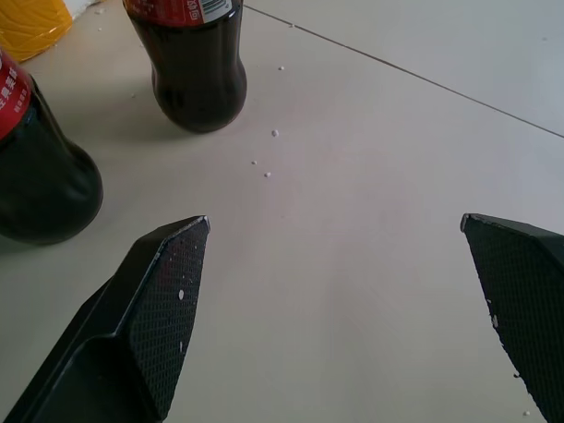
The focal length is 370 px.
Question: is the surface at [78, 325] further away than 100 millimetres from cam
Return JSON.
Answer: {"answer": false}

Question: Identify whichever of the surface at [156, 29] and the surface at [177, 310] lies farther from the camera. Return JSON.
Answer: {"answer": "surface at [156, 29]"}

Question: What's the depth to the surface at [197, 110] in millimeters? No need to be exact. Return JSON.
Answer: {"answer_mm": 209}

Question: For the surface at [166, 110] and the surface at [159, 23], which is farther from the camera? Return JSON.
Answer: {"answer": "surface at [166, 110]"}

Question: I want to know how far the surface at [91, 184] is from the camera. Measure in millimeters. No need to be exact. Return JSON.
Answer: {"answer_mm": 189}

